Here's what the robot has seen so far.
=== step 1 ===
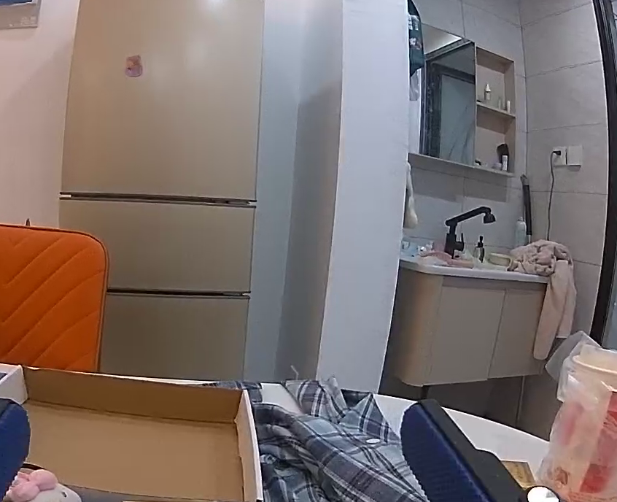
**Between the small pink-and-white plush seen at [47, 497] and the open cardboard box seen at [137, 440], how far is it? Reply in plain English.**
The small pink-and-white plush seen at [47, 497] lies at a distance from the open cardboard box seen at [137, 440] of about 17.8 centimeters.

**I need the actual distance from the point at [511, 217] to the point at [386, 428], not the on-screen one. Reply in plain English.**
The Euclidean distance from the point at [511, 217] to the point at [386, 428] measures 187.5 centimeters.

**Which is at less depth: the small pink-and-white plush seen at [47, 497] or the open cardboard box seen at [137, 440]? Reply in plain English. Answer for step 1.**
When the small pink-and-white plush seen at [47, 497] and the open cardboard box seen at [137, 440] are compared by distance to the camera, the closer is the small pink-and-white plush.

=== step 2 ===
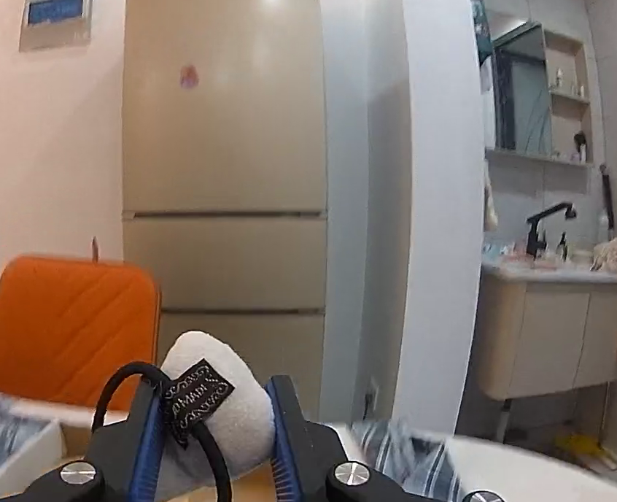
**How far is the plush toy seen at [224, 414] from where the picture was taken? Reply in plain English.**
The camera is separated from the plush toy seen at [224, 414] by 9.8 centimeters.

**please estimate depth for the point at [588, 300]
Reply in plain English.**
Seen from the camera, the point at [588, 300] lies at a depth of 133.2 centimeters.

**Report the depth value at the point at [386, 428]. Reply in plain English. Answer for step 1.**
Seen from the camera, the point at [386, 428] lies at a depth of 46.3 centimeters.

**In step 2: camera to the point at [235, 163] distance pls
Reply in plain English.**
The depth of the point at [235, 163] is 108.1 centimeters.

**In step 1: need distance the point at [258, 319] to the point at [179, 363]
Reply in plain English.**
Taking depth into account, the point at [258, 319] and the point at [179, 363] are 62.0 centimeters apart.

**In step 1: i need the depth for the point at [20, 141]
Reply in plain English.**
Along the camera's viewing axis, the point at [20, 141] is 138.3 centimeters out.

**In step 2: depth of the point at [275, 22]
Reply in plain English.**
The range from the camera to the point at [275, 22] is 106.2 centimeters.

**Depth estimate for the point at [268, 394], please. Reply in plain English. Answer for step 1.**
The point at [268, 394] has a depth from the camera of 54.2 centimeters.

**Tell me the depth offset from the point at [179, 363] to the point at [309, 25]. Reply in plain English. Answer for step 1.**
The depth gap between the point at [179, 363] and the farther point at [309, 25] is 44.0 centimeters.

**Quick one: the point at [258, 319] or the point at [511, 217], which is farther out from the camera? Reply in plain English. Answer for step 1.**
Comparing the point at [511, 217] with the point at [258, 319], the object at greater depth is the point at [511, 217].

